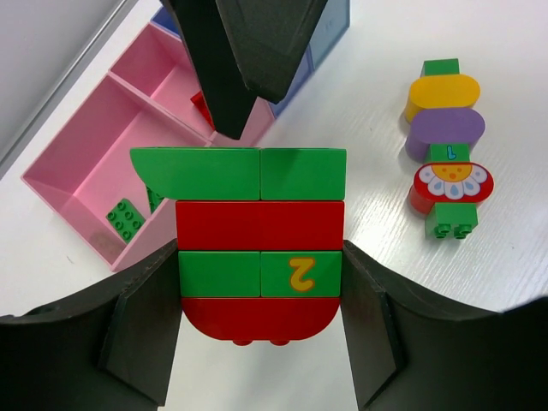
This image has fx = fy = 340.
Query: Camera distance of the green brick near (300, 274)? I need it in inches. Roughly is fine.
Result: 5
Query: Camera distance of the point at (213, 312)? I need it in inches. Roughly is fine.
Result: 5
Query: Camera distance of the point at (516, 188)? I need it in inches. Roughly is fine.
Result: 12
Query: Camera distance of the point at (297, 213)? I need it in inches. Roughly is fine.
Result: 5
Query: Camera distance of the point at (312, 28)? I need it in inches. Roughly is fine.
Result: 4
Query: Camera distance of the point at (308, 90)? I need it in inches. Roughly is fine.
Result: 15
